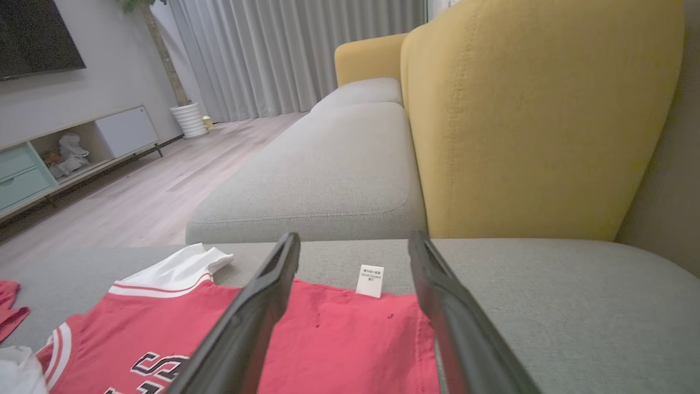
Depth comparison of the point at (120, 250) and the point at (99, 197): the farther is the point at (99, 197).
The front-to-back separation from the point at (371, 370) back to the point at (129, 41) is 239.7 centimetres.
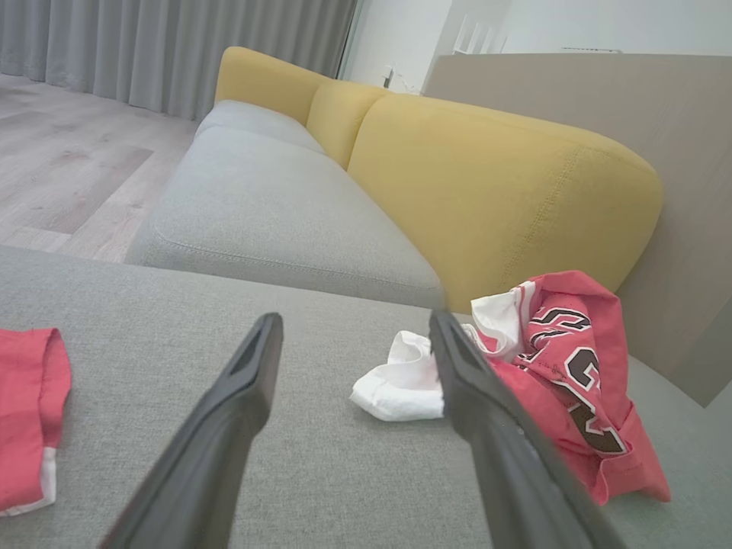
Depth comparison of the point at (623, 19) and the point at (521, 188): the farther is the point at (623, 19).
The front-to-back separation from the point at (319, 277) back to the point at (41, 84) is 211.3 centimetres.
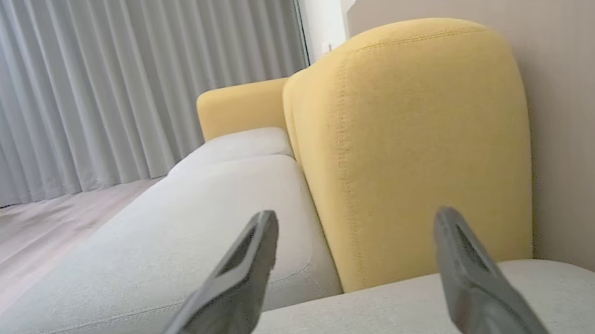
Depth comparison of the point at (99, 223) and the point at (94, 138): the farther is the point at (94, 138).
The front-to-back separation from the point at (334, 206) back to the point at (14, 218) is 260.6 centimetres.
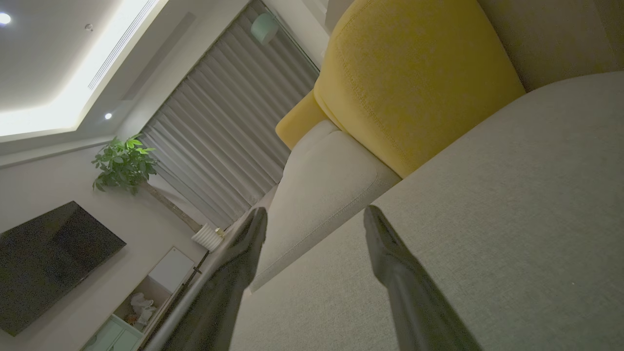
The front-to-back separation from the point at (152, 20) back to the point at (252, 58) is 79.8 centimetres.
